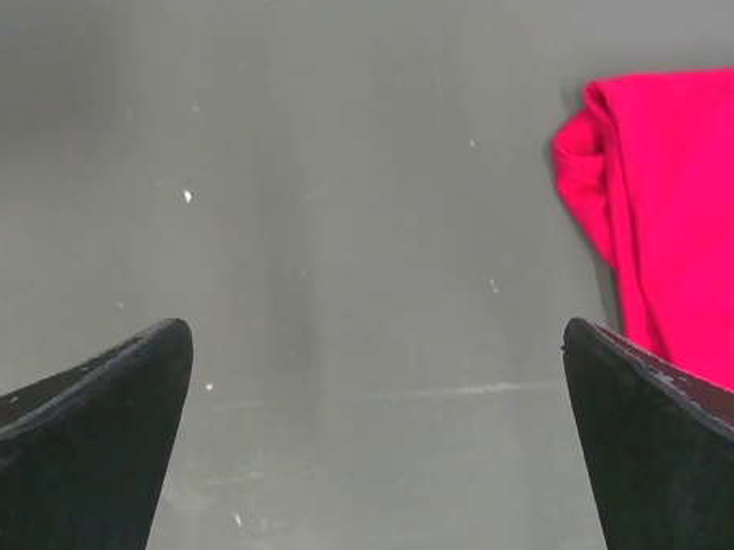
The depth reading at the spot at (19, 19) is 36.1 cm.
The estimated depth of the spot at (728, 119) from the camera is 35.3 cm.
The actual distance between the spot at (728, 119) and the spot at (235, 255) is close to 29.7 cm.
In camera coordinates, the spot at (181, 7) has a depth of 36.8 cm.
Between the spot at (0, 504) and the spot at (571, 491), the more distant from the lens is the spot at (571, 491).
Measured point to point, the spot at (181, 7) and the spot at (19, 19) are 9.2 cm apart.
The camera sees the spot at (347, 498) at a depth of 34.8 cm.
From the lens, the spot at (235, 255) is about 35.7 cm away.
